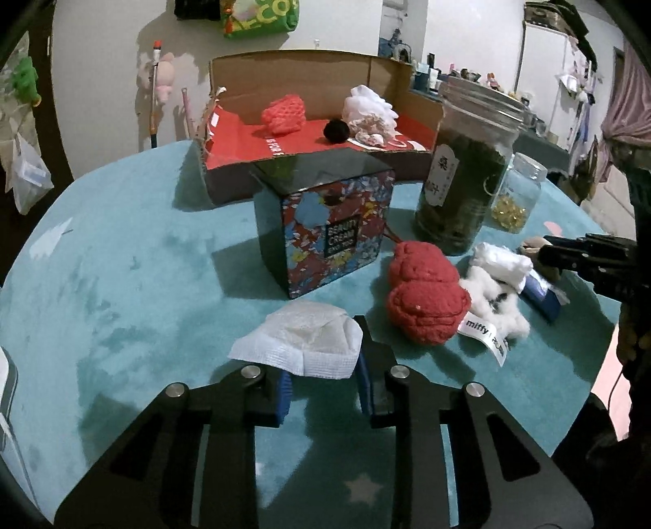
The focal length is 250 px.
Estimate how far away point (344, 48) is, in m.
0.91
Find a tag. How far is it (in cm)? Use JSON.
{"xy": [483, 331], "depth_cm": 10.1}
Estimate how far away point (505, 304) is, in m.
0.13
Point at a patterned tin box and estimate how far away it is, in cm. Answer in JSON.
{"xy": [329, 232], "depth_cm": 12.5}
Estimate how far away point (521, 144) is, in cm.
78.5
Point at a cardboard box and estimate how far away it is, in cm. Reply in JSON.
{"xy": [309, 77], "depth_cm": 35.3}
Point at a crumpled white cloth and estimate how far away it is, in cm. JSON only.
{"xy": [301, 342], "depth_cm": 9.3}
